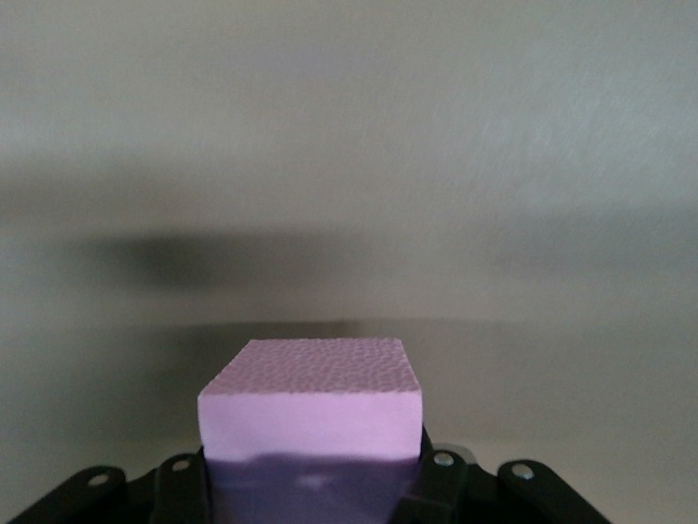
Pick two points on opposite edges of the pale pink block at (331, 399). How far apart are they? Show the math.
Real span ≈ 5.7 cm
Opposite edges: (198, 402), (421, 398)
Span in pixels = √((421 − 198)² + (402 − 398)²) = 223 px
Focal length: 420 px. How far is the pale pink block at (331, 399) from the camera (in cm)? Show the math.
Depth = focal length × real span ÷ span in pixels = 420 × 5.7 ÷ 223 = 10.7 cm
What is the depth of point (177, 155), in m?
0.215
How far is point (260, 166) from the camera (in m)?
0.212
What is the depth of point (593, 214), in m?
0.202
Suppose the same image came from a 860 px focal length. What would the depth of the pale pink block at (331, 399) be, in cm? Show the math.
Depth = focal length × real span ÷ span in pixels = 860 × 5.7 ÷ 223 = 22.0 cm
